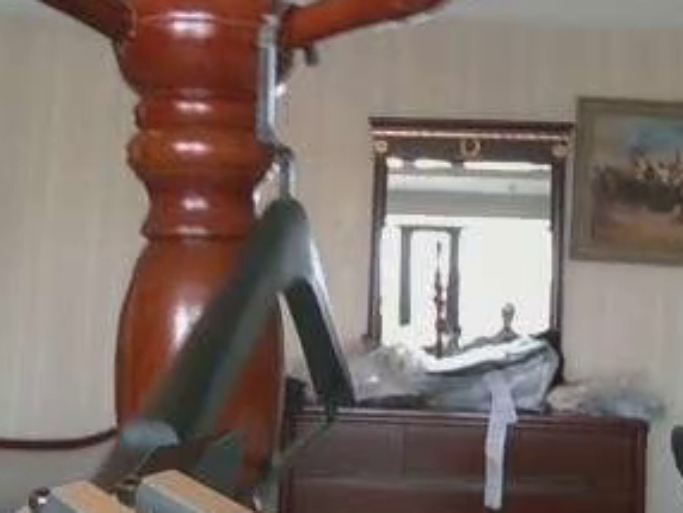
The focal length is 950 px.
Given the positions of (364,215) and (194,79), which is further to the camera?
(364,215)

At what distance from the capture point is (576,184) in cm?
348.1

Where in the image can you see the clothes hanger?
(273, 273)

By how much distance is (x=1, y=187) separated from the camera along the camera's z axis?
3.747 m

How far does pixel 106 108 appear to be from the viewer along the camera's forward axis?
12.187 feet

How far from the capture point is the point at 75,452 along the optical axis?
3.547 metres

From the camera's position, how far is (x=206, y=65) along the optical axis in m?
0.441

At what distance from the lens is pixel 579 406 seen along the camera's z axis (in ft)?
9.921

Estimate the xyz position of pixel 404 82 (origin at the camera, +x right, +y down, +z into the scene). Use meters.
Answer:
(0.246, -0.668, 3.584)

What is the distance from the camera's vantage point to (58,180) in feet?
12.209

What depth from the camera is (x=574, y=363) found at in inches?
135.85

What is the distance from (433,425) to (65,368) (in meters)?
1.496

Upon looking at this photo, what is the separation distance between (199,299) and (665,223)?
3256 mm

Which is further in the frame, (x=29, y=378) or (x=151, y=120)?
(x=29, y=378)

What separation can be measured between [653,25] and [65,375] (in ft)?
8.546

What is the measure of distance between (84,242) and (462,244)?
144.6cm

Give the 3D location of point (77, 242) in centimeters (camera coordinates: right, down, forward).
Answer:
(-100.7, -5.7, 369.7)
